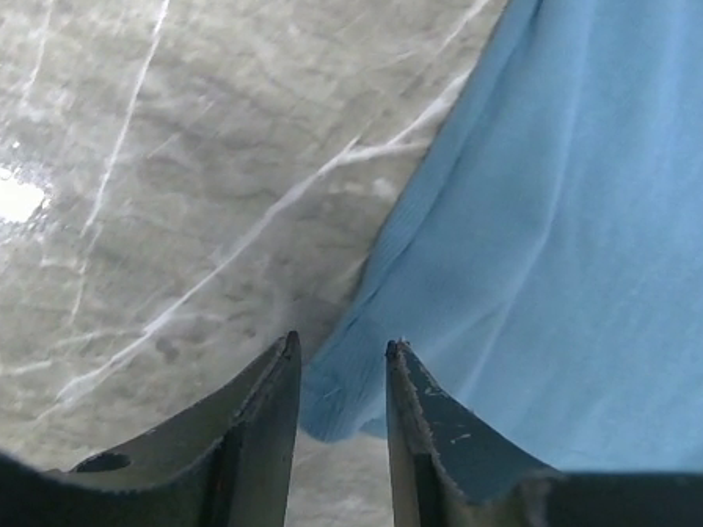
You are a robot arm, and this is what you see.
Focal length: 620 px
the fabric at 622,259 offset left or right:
Right: 9.9 cm.
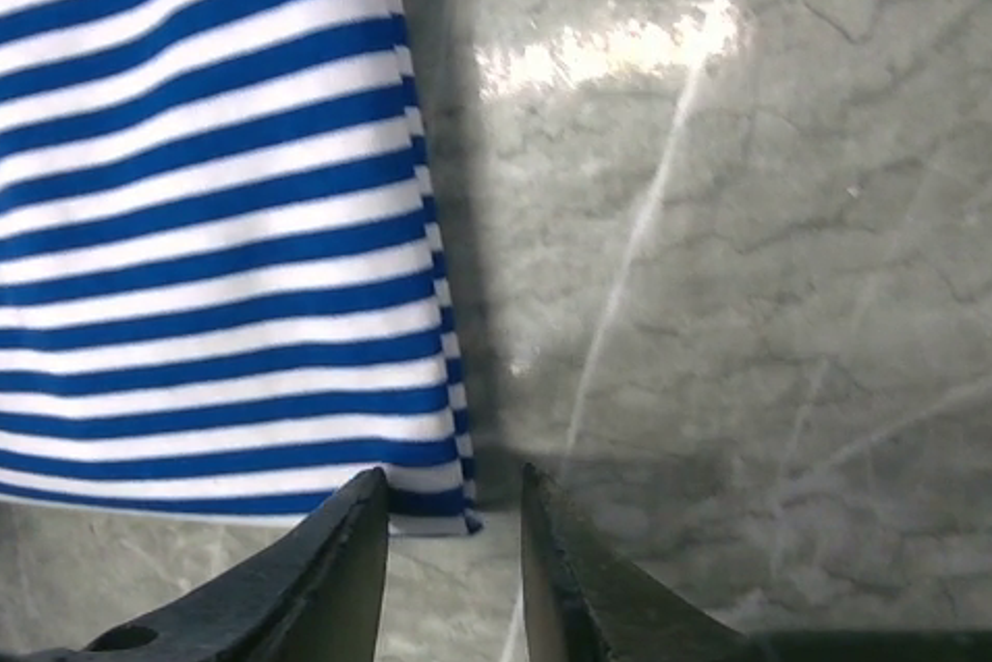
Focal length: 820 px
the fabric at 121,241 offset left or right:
Left: 6.5 cm.
